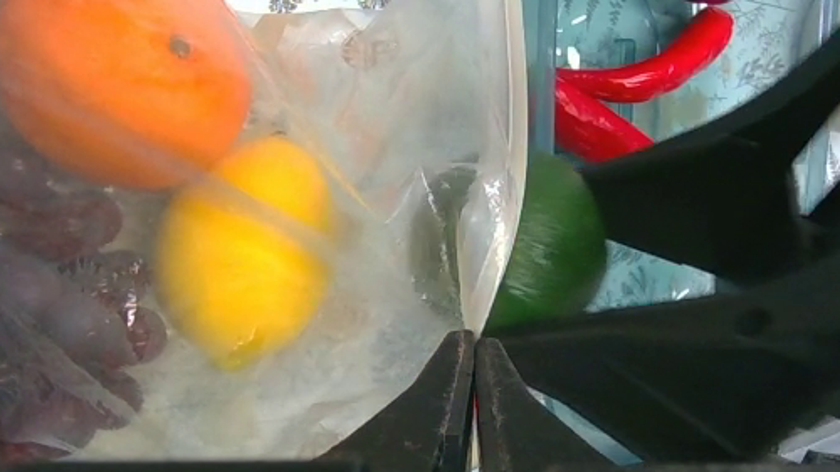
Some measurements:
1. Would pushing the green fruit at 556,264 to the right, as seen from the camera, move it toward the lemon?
no
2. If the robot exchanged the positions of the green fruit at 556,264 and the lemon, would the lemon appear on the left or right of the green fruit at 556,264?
right
